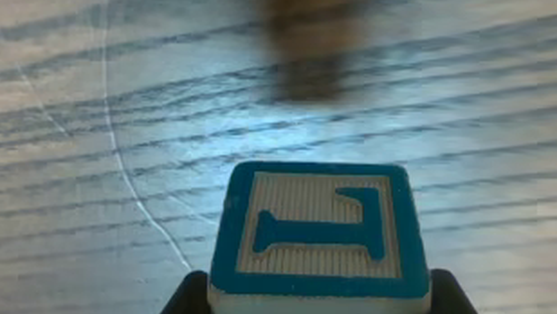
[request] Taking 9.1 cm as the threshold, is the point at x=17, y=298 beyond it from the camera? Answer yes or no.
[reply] Yes
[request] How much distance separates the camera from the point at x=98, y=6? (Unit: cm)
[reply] Roughly 12.2 cm
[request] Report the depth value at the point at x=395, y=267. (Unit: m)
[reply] Roughly 0.085 m
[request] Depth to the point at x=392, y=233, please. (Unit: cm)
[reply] Roughly 9.0 cm
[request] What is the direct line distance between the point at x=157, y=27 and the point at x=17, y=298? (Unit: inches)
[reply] Roughly 3.7 in
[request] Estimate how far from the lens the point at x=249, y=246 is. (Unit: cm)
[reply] Roughly 8.9 cm
